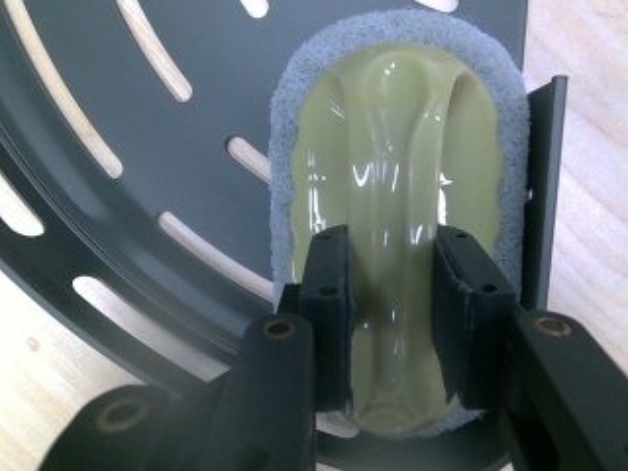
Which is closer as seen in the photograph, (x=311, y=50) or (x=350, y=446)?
(x=311, y=50)

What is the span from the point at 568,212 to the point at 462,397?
0.336 ft

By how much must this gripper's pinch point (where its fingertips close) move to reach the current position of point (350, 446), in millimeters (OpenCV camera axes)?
(-6, 63, 32)

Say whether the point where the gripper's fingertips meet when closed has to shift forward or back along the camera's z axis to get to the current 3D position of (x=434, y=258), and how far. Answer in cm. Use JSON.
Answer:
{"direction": "back", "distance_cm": 1.7}

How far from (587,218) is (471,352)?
0.104 metres

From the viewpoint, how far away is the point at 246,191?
0.164 m

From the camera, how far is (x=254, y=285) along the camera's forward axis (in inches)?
6.71

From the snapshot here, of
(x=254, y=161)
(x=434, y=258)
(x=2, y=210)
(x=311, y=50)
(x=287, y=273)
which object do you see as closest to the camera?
(x=434, y=258)

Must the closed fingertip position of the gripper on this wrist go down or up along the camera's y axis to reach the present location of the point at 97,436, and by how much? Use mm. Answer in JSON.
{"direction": "down", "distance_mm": 17}

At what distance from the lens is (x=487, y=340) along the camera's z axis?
0.075m

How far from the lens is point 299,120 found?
0.114 meters

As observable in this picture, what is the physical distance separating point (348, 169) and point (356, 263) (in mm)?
22

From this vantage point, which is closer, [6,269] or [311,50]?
[311,50]

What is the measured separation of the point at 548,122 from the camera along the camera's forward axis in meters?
0.110

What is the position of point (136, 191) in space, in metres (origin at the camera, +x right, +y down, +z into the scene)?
(-0.068, -0.017, 0.171)

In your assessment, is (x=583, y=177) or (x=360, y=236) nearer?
(x=360, y=236)

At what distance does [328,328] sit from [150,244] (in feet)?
0.388

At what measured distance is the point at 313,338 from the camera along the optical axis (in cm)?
7.1

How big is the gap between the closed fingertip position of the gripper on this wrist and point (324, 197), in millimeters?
24

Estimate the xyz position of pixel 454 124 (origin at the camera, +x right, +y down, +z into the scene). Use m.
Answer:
(0.035, -0.027, 0.103)

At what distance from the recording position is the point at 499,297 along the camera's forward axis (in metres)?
0.073

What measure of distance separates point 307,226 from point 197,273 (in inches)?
2.84

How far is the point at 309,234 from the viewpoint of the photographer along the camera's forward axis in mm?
118

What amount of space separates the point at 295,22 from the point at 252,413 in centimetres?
13.8

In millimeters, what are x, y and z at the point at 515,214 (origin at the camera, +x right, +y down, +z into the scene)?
(56, -6, 115)

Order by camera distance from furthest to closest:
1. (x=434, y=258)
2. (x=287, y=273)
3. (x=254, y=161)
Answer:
(x=254, y=161) > (x=287, y=273) > (x=434, y=258)

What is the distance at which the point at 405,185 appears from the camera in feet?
0.307
